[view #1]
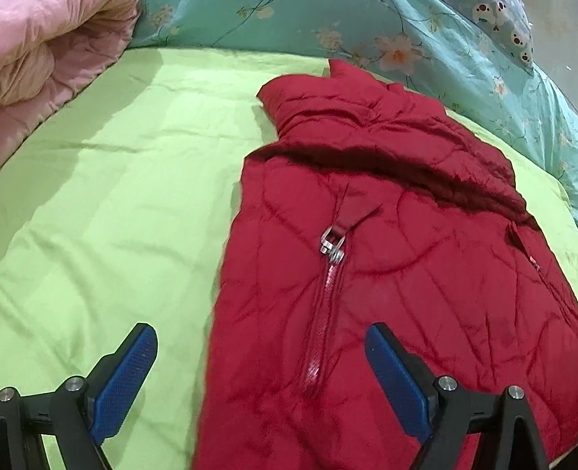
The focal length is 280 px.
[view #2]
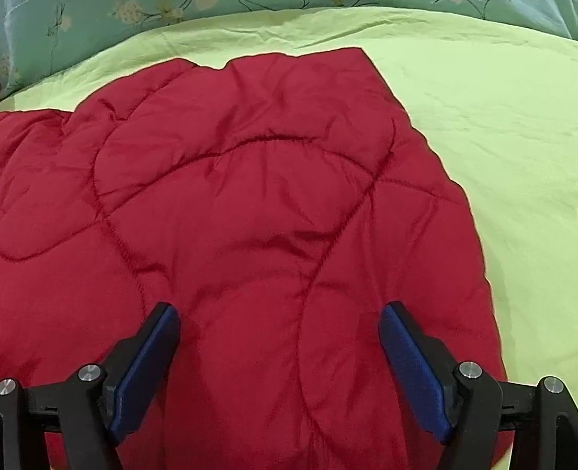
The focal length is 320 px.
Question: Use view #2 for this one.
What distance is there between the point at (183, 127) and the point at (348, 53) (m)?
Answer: 0.162

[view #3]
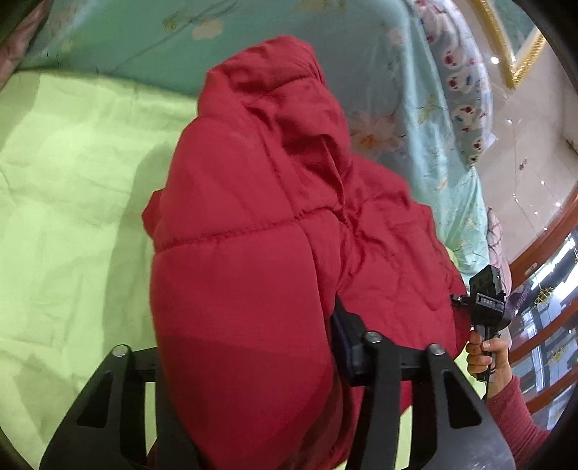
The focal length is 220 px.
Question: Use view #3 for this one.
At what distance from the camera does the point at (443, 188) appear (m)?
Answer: 0.474

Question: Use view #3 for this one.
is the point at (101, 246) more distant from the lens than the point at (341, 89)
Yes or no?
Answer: no

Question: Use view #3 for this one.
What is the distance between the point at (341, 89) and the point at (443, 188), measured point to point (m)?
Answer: 0.440

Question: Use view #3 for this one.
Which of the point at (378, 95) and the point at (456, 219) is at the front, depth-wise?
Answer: point at (378, 95)

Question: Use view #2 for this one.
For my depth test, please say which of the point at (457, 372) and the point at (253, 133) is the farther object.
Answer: point at (253, 133)

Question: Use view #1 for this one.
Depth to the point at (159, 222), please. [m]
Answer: 0.218

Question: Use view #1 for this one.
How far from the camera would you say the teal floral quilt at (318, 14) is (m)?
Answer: 0.409

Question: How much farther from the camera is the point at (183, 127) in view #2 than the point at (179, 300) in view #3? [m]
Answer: 0.106

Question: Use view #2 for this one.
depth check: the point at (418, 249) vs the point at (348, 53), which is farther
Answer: point at (348, 53)

